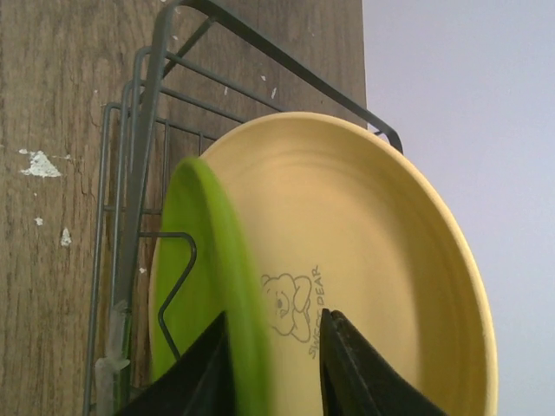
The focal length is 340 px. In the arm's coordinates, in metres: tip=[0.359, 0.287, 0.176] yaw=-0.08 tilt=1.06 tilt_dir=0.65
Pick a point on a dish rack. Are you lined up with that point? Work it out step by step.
Dish rack: pixel (152, 104)
Where the gripper would land if it went straight down: (59, 297)
Error right in the image ≈ -0.018 m, ignoring height (the point only appears right of the landing spot because of the viewpoint)
Error up in the image ≈ 0.076 m
Image right, in the arm's axes = (cos(yaw), sin(yaw)) = (cos(-0.08), sin(-0.08)) = (0.997, -0.080)
Image up, in the arm's axes = (-sin(yaw), cos(yaw)) = (0.080, 0.997)
Move = error right · image right + error up · image up = -0.018 · (0.997, -0.080) + 0.076 · (0.080, 0.997) = (-0.012, 0.077) m
Goal = tip + move = (0.359, 0.287) + (-0.012, 0.077) = (0.347, 0.364) m
Length of the move = √((-0.012)² + 0.077²) = 0.078 m
Lined up (within 0.02 m)? 0.078 ≥ 0.02, so no
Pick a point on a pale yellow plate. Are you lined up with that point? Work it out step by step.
Pale yellow plate: pixel (365, 243)
Where the gripper would land if it went straight down: (59, 297)
Error right in the image ≈ 0.065 m
Error up in the image ≈ 0.028 m
Image right, in the arm's axes = (cos(yaw), sin(yaw)) = (cos(-0.08), sin(-0.08)) = (0.997, -0.080)
Image up, in the arm's axes = (-sin(yaw), cos(yaw)) = (0.080, 0.997)
Move = error right · image right + error up · image up = 0.065 · (0.997, -0.080) + 0.028 · (0.080, 0.997) = (0.067, 0.023) m
Goal = tip + move = (0.359, 0.287) + (0.067, 0.023) = (0.426, 0.310) m
Length of the move = √(0.067² + 0.023²) = 0.071 m
Lined up (within 0.02 m)? 0.071 ≥ 0.02, so no
